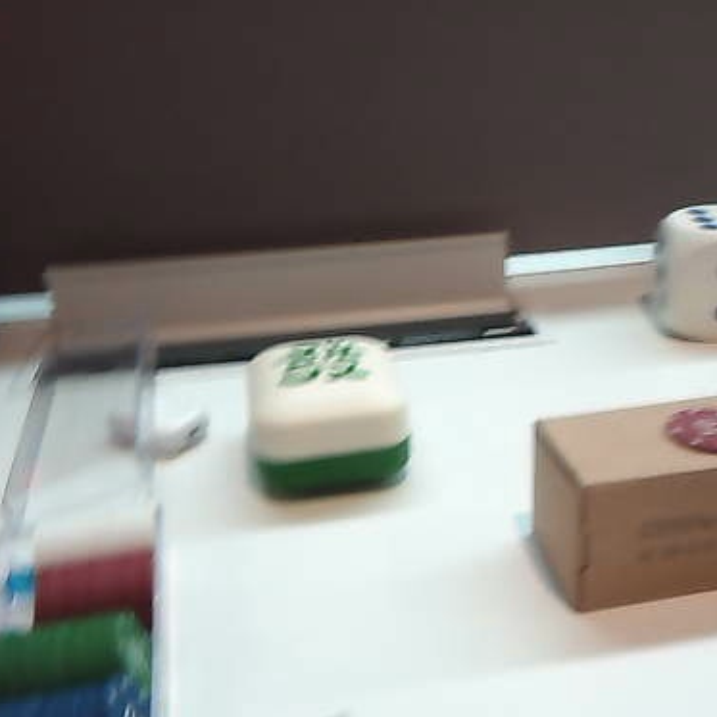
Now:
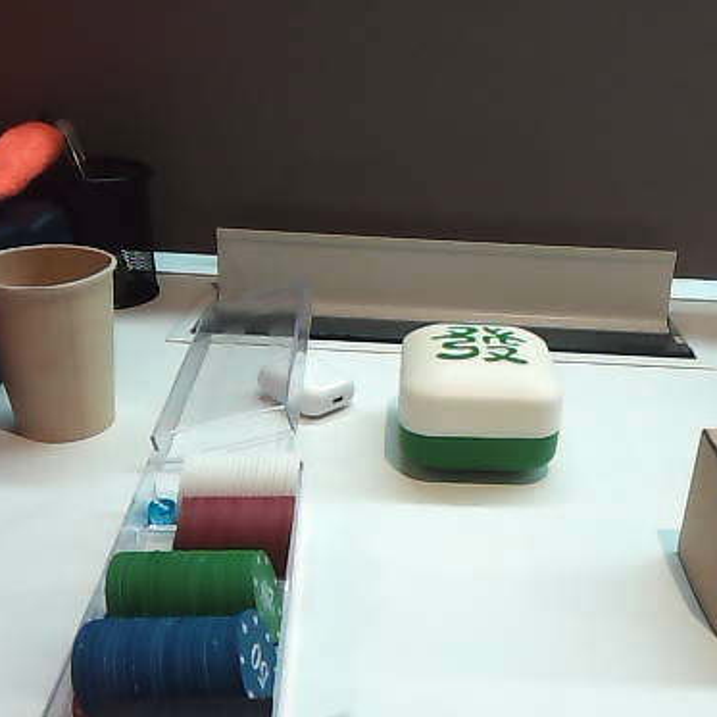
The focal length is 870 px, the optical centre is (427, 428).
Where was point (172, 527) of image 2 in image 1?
[32, 597]
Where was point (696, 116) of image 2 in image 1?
[504, 101]
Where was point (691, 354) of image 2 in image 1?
[530, 330]
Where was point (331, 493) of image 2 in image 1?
[194, 530]
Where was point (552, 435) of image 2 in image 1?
[403, 441]
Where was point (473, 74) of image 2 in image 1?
[282, 83]
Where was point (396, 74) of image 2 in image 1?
[205, 91]
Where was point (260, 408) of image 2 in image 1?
[112, 456]
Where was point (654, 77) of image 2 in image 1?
[458, 69]
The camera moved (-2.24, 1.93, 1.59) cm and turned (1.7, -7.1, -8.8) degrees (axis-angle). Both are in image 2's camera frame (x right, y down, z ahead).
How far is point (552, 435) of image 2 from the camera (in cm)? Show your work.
In image 1: (403, 441)
Lens distortion: small
Corrected for the turn = (403, 441) rotated by (-1.7, 7.1, 8.8) degrees = (507, 471)
Shift in x = 507 - 552 = -45 px
Pixels from centre = 507 - 427 = 80 px
Depth = (focal length * move right - pixels from centre * move ahead) / shift = (870 * (-2.24) - 80 * 1.59) / (-45) = (-1948.8 - 127.2) / (-45) = -2076 / (-45) = 46.1 cm
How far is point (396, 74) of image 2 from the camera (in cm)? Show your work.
In image 1: (205, 91)
Lens distortion: small
Corrected for the turn = (205, 91) rotated by (-1.7, 7.1, 8.8) degrees = (368, 106)
Shift in y = 106 - 74 = 32 px
Pixels from centre = 106 - 428 = -322 px
Depth = (focal length * move down - pixels from centre * move ahead) / shift = (870 * 1.93 - (-322) * 1.59) / 32 = (1679.1 - (-511.98)) / 32 = 2191.08 / 32 = 68.5 cm
